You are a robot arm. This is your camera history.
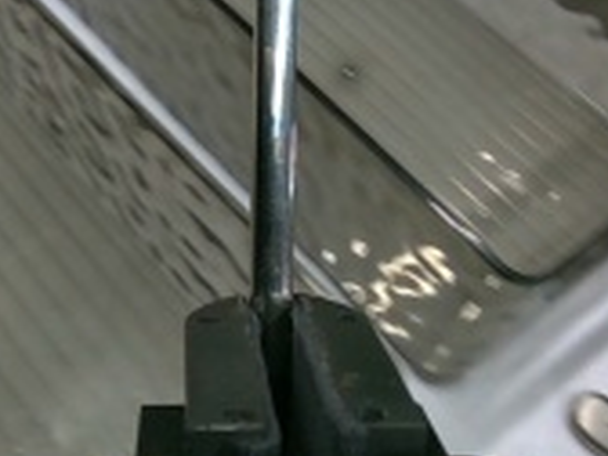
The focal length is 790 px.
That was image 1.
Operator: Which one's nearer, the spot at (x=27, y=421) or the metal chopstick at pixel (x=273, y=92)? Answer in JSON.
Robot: {"result": "metal chopstick at pixel (x=273, y=92)"}
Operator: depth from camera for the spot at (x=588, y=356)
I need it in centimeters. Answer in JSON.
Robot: {"result_cm": 29.4}
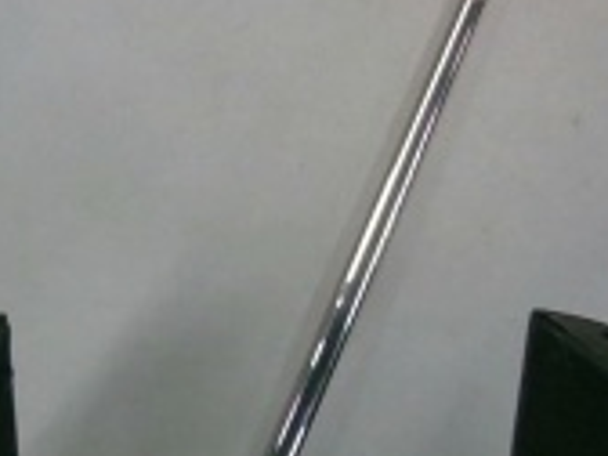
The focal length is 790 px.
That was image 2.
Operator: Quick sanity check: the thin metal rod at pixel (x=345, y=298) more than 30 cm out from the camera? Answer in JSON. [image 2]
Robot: {"result": false}
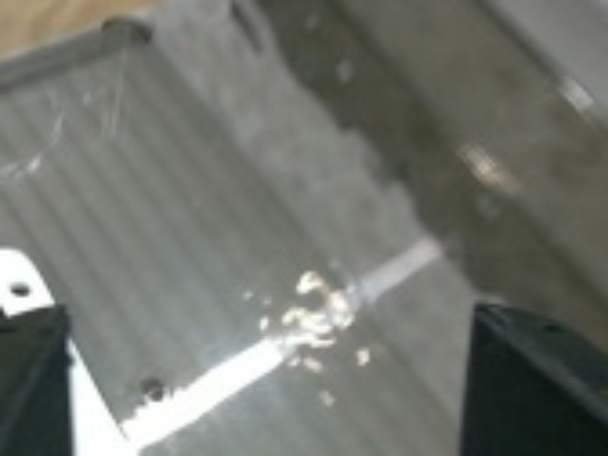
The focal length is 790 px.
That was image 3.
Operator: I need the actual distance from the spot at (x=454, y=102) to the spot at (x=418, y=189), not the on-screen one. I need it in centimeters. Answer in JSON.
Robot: {"result_cm": 4.5}
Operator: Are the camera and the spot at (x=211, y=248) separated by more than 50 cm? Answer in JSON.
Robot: {"result": false}
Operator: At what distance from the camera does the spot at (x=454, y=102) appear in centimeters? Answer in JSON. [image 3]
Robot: {"result_cm": 24.7}
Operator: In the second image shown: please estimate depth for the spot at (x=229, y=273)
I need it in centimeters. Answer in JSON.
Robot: {"result_cm": 14.2}
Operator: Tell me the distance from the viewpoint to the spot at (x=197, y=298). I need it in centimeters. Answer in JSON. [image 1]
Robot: {"result_cm": 27.4}
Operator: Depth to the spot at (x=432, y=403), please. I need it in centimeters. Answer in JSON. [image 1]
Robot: {"result_cm": 27.4}
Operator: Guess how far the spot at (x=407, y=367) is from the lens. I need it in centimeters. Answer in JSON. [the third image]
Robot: {"result_cm": 24.4}
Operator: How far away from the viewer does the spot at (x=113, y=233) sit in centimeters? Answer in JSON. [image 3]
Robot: {"result_cm": 24.1}
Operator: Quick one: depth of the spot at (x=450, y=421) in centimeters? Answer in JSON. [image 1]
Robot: {"result_cm": 27.1}
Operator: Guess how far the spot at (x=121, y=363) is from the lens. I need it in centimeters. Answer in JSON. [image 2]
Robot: {"result_cm": 13.8}
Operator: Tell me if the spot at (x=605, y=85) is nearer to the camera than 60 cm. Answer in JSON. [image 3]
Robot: {"result": true}
